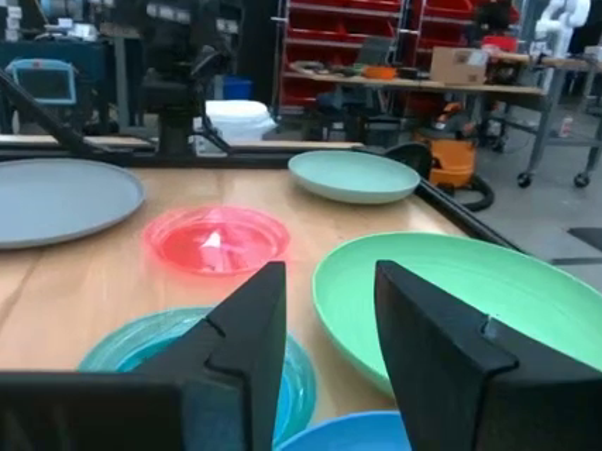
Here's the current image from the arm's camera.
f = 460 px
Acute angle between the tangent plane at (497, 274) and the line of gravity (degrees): 52
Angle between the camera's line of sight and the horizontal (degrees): 24
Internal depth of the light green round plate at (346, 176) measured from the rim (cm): 2.2
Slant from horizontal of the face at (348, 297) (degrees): 29
